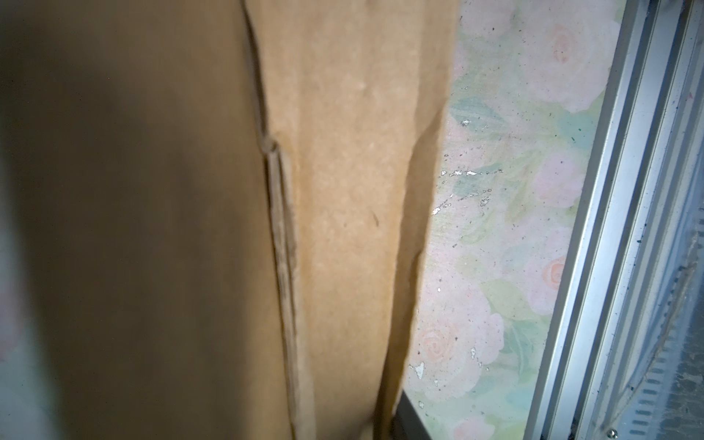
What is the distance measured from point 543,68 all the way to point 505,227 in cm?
13.1

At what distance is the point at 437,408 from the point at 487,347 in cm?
7.6

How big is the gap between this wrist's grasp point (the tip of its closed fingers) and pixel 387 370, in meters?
0.036

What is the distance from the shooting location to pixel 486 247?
0.758 ft

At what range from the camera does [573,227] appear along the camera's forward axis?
23.2cm

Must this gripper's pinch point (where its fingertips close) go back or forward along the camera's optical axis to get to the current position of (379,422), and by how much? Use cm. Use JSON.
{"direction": "back", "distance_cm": 2.6}

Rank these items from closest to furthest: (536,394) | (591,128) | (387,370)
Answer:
(387,370)
(591,128)
(536,394)

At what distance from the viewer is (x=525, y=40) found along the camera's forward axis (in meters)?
0.210

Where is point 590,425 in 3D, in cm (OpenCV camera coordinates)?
(26.0, 17.9, 25.6)

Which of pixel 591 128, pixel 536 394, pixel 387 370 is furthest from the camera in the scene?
pixel 536 394

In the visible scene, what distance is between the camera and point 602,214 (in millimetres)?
231

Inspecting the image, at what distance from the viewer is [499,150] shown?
221mm

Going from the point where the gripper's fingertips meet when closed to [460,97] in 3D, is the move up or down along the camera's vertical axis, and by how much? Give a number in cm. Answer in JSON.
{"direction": "up", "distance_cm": 16.7}

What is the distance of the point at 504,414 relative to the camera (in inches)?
9.97

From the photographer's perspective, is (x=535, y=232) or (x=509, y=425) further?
(x=509, y=425)

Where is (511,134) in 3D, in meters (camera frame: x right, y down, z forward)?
(0.151, -0.088, 0.219)

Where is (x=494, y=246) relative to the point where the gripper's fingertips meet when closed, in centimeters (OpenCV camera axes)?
(14.3, -4.5, 13.7)

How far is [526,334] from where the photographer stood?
243mm

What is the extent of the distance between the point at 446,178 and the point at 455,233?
4.8 cm

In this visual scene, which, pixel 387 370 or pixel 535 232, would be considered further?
pixel 535 232

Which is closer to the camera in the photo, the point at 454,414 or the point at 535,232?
the point at 535,232

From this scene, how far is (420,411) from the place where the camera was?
24.9 cm

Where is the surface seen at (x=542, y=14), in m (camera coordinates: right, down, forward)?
(0.168, -0.178, 0.208)

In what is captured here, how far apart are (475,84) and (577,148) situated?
109 millimetres

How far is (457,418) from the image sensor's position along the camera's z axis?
9.91 inches

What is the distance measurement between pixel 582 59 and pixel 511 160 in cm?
9.7
